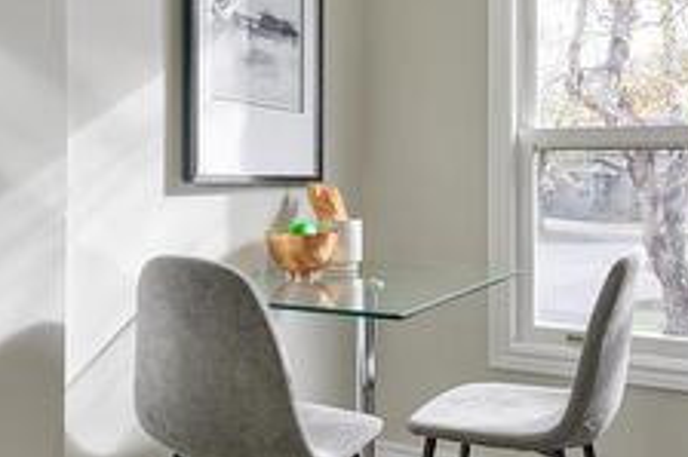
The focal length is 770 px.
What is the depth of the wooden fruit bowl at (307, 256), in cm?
202.5
